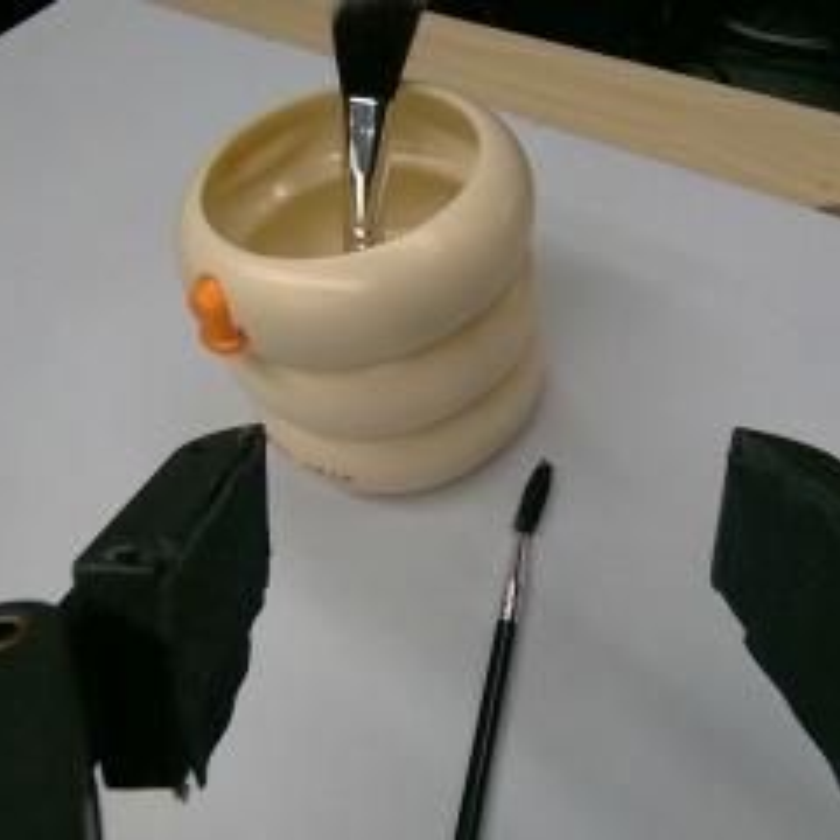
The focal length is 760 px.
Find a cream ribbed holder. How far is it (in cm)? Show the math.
Position in the image: (376, 341)
Opposite edges: (192, 298), (535, 282)
Apparent size = √((535 − 192)² + (298 − 282)²) = 343 px
True size ≈ 9.5 cm
Depth = focal length × true size / apparent size = 760 × 9.5 / 343 = 21.0 cm
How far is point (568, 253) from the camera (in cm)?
31.2
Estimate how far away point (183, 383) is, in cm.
30.5
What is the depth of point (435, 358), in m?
0.206
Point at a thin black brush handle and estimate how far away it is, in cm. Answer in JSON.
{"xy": [488, 715], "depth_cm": 20.6}
